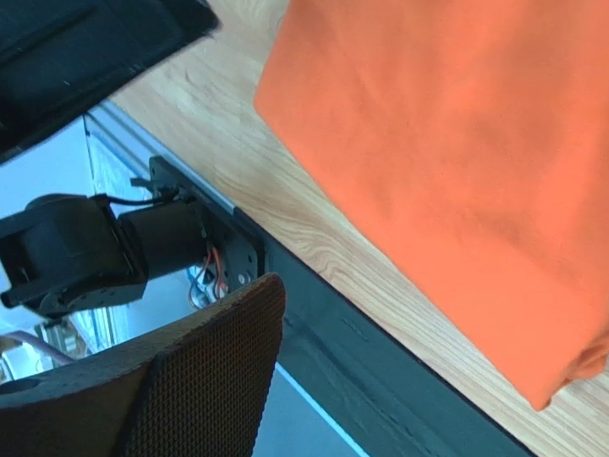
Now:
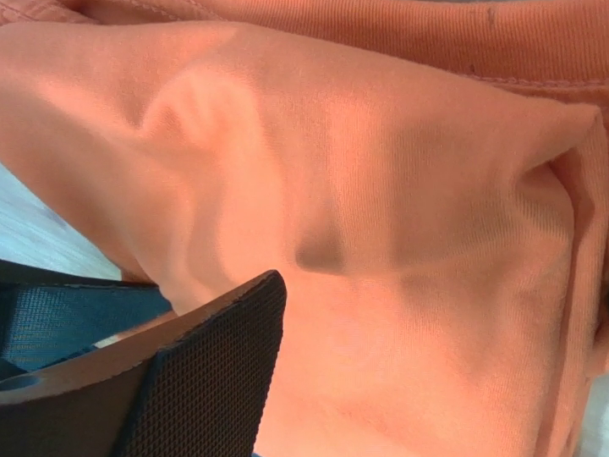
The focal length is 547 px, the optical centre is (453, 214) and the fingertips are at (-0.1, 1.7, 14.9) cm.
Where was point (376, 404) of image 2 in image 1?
[517, 220]
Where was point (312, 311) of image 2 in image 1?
[502, 130]
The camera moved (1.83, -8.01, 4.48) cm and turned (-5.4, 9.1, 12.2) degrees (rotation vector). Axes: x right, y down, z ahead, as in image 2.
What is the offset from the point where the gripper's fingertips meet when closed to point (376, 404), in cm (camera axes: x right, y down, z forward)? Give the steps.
Same point in image 1: (517, 220)
Lens distortion: small
Corrected for the turn = (517, 220) rotated by (5.4, -9.1, -12.2) degrees = (425, 164)
Parallax in y = 164 - 404 = -240 px
Pixels from centre = 164 - 214 = -50 px
Depth = (focal length * move down - pixels from centre * move ahead) / parallax = (547 * (-8.01) - (-50) * 4.48) / (-240) = (-4381.47 - (-224)) / (-240) = -4157.47 / (-240) = 17.3 cm
Right of the camera = (x - centre x) * depth / focal length = (376 - 453) * 17.3 / 547 = -2.4 cm
Down from the camera = (y - centre y) * depth / focal length = (404 - 214) * 17.3 / 547 = 6.0 cm
From the fingertips = (right, down, depth) - fingertips = (-2.4, 6.0, 17.3) - (-0.1, 1.7, 14.9) = (-2.3, 4.3, 2.4) cm
Between the fingers? no
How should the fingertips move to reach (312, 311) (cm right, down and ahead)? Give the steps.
Same point in image 1: (502, 130)
Lens distortion: small
Corrected for the turn = (502, 130) rotated by (5.4, -9.1, -12.2) degrees = (391, 77)
Parallax in y = 77 - 311 = -234 px
Pixels from centre = 77 - 214 = -137 px
Depth = (focal length * move down - pixels from centre * move ahead) / parallax = (547 * (-8.01) - (-137) * 4.48) / (-234) = (-4381.47 - (-613.76)) / (-234) = -3767.71 / (-234) = 16.1 cm
Right of the camera = (x - centre x) * depth / focal length = (312 - 453) * 16.1 / 547 = -4.2 cm
Down from the camera = (y - centre y) * depth / focal length = (311 - 214) * 16.1 / 547 = 2.9 cm
From the fingertips = (right, down, depth) - fingertips = (-4.2, 2.9, 16.1) - (-0.1, 1.7, 14.9) = (-4.1, 1.2, 1.2) cm
Between the fingers? maybe
